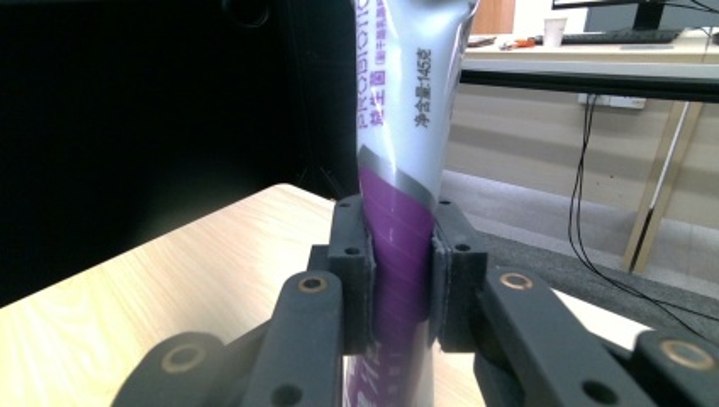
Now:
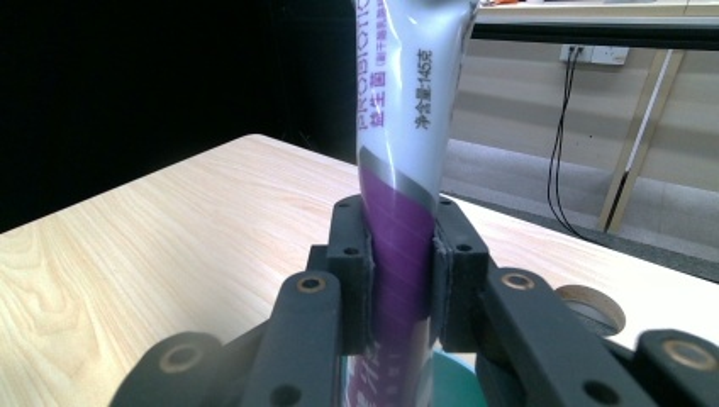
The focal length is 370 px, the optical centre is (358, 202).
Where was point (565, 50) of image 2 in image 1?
[583, 93]
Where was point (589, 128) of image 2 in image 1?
[609, 168]
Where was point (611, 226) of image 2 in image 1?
[636, 266]
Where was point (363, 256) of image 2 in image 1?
on the gripper
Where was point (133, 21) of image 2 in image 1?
[171, 71]
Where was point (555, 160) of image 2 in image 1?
[575, 198]
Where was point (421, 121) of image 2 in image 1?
moved
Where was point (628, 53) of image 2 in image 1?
[647, 97]
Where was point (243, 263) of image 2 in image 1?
hidden
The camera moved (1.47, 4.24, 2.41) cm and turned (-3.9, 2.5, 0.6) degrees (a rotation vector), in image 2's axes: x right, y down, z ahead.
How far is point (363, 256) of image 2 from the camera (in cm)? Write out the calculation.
Match in image 1: it moves with the camera, so can't triangulate
Depth by eye ≈ 7.7 cm
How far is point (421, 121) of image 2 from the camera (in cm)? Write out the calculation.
Match in image 1: it moved, so can't triangulate
Depth by eye ≈ 7.8 cm
